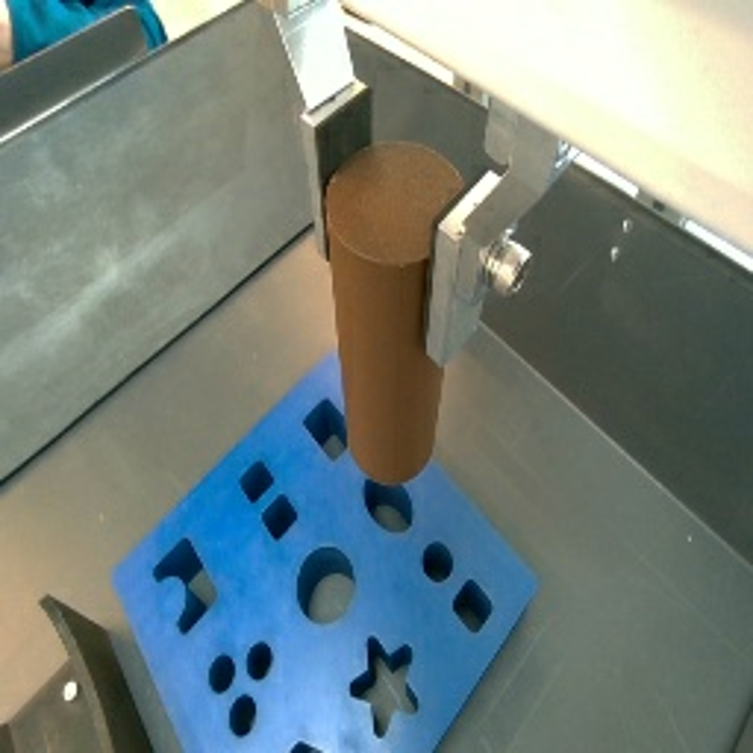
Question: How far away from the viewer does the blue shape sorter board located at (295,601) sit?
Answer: ~333 mm

